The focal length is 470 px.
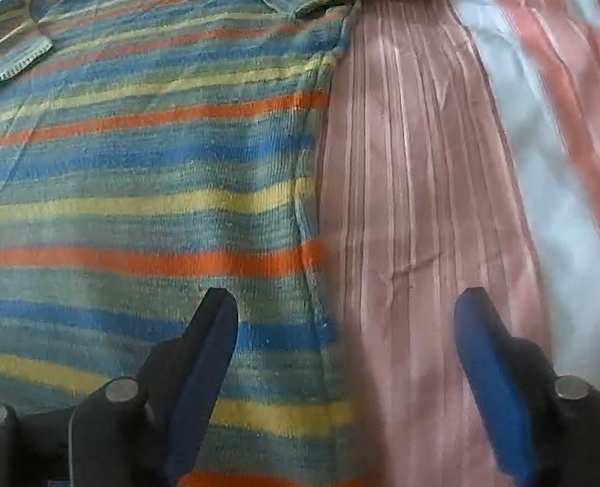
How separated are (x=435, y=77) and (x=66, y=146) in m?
0.21

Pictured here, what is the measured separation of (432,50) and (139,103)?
16.8cm

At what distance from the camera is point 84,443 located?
66mm

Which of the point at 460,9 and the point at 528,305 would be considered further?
the point at 460,9

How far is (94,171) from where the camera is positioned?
0.23 meters

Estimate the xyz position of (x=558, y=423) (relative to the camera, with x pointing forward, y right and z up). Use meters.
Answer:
(0.069, 0.043, -0.033)

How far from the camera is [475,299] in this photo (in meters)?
0.11

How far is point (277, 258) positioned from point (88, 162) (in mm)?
126

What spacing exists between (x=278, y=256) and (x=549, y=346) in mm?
106

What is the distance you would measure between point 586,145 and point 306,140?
0.425ft

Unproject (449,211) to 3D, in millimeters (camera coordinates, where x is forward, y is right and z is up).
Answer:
(179, 59, 12)

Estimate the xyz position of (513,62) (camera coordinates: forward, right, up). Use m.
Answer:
(0.218, 0.113, 0.094)

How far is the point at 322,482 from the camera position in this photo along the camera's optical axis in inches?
5.42

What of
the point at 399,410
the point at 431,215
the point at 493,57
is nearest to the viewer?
the point at 399,410

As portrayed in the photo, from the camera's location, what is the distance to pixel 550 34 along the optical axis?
225 millimetres

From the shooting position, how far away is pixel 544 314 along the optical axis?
0.493 feet

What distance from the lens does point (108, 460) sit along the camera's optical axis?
64 millimetres

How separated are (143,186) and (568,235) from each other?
0.19m

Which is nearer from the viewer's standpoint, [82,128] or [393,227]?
[393,227]

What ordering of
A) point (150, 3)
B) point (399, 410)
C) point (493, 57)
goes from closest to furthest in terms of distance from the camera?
point (399, 410), point (493, 57), point (150, 3)

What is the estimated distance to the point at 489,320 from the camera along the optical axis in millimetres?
101

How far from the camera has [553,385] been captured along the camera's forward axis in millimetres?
76

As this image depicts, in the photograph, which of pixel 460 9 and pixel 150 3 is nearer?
pixel 460 9
